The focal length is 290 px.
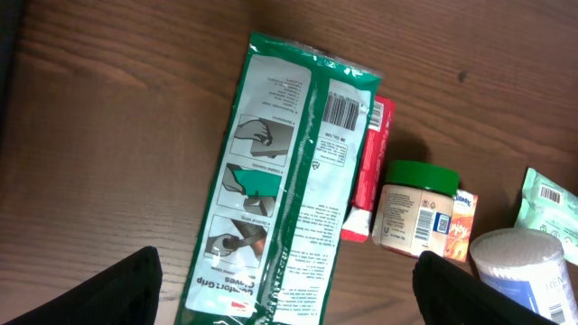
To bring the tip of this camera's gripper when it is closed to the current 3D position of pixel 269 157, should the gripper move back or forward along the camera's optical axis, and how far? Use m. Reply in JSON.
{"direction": "forward", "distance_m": 0.173}

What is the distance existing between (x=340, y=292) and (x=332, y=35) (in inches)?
10.56

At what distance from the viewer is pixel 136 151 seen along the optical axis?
0.26m

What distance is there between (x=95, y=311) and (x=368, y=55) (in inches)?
12.66

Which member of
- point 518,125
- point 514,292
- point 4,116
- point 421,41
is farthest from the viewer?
point 518,125

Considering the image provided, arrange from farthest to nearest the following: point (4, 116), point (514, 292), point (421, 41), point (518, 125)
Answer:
point (518, 125) → point (421, 41) → point (514, 292) → point (4, 116)

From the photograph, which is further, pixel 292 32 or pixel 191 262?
pixel 292 32

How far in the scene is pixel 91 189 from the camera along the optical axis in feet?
0.81

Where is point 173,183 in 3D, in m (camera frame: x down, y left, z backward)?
(0.019, 0.106, -0.264)

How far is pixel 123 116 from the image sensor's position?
0.26 meters

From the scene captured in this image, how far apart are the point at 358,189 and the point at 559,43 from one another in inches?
14.09

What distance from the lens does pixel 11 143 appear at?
23.4 cm

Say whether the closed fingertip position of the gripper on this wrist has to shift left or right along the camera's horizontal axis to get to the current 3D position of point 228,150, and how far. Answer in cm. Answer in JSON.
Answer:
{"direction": "left", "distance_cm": 5.5}

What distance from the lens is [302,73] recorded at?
0.929 ft

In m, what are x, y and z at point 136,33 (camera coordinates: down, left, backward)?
(-0.116, 0.138, -0.261)

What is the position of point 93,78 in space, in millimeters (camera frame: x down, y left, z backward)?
(-73, 171, -251)

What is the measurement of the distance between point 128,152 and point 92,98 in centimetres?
5.4

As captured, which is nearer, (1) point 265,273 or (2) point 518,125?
(1) point 265,273

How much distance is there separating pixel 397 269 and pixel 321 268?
0.09 meters

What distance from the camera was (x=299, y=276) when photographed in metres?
0.27

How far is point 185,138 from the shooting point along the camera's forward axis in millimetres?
268

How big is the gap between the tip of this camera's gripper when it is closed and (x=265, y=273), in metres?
0.18

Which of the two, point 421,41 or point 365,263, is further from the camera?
point 421,41

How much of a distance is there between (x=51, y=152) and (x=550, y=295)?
18.32 inches

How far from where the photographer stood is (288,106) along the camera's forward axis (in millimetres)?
277

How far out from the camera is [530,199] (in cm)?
35.0

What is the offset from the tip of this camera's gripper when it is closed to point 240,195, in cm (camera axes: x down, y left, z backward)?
(-0.5, 4.4, -16.7)
